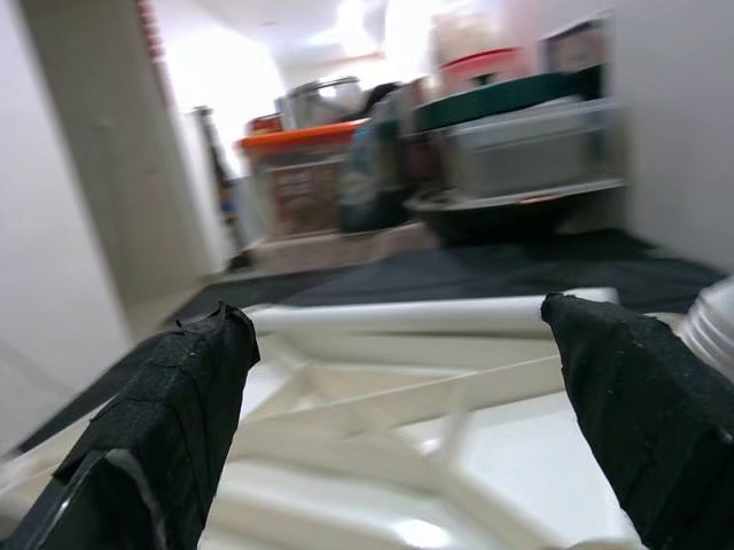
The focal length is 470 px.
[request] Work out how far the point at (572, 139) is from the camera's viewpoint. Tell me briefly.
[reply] The camera is separated from the point at (572, 139) by 77.3cm.
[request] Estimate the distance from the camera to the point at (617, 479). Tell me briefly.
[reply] Measured from the camera, the point at (617, 479) is 7.8cm away.
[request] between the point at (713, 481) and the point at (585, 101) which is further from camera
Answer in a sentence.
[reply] Of the point at (713, 481) and the point at (585, 101), the one farther from the camera is the point at (585, 101).
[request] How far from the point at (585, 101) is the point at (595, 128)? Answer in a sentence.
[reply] In the real scene, the point at (595, 128) and the point at (585, 101) are separated by 4.8cm, point to point.
